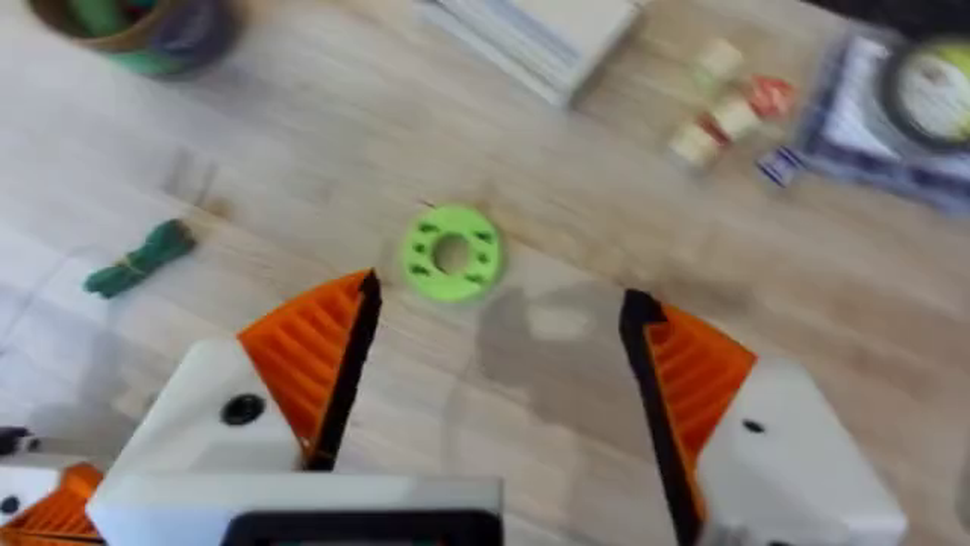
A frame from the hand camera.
The green disc measures 88 mm across.
